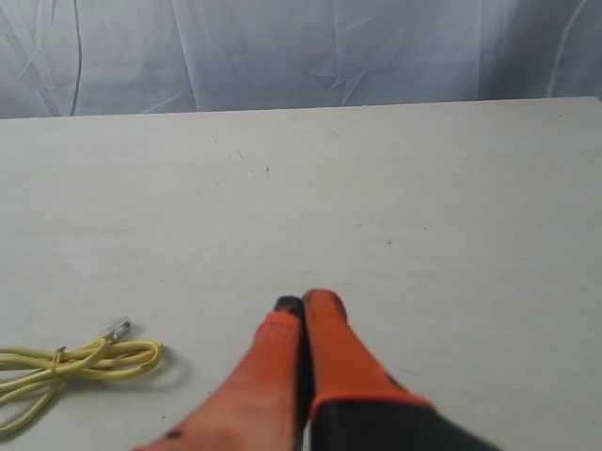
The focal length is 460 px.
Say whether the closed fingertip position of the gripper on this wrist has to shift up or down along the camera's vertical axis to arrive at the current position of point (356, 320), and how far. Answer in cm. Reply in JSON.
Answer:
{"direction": "down", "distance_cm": 5.1}

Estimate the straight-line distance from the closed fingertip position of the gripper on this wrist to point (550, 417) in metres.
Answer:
0.233

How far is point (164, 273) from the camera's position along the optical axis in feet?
1.313

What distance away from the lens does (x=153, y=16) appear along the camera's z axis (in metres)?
0.736

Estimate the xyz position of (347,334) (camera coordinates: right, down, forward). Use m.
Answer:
(0.010, 0.026, 0.095)

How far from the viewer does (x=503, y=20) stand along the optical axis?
0.702 meters

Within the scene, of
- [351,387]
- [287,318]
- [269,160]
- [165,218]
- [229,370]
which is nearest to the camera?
[351,387]

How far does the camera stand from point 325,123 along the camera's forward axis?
2.070ft

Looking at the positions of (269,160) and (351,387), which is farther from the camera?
(269,160)

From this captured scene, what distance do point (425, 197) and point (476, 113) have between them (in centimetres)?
22.4

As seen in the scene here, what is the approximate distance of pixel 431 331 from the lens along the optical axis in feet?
1.094

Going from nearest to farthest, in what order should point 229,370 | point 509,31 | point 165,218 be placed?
point 229,370 < point 165,218 < point 509,31

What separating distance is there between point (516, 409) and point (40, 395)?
30.1 centimetres

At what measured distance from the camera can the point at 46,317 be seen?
0.368 metres

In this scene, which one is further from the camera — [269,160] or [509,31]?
[509,31]

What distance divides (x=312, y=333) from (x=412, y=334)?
0.845 feet

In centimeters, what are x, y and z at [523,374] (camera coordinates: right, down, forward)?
(14.4, 10.8, 30.1)

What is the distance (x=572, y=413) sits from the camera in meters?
0.278

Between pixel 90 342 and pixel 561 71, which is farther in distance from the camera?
pixel 561 71

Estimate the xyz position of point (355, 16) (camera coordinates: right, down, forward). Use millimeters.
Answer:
(85, -291, 713)

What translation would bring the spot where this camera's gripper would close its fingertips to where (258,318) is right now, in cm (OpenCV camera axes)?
(-3.3, 5.1, 23.3)

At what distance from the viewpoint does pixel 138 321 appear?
0.358 m

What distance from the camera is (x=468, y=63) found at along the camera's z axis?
741mm

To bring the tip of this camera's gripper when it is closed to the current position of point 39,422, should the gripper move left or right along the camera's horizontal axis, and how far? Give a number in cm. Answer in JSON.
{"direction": "left", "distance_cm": 16.5}

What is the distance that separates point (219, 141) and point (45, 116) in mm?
444

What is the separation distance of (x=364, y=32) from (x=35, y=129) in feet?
1.669

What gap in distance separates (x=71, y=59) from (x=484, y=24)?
671mm
